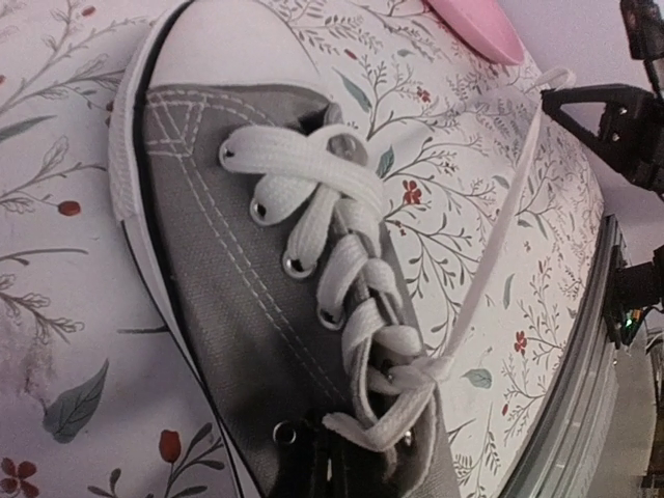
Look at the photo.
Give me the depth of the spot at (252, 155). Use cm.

8.3 cm.

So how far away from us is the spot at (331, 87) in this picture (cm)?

17.7 cm.

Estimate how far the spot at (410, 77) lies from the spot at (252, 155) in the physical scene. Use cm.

18.7 cm.

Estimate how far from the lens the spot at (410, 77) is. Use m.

0.225 m.

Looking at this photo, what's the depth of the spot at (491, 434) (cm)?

17.4 cm.

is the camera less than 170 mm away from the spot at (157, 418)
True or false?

True.

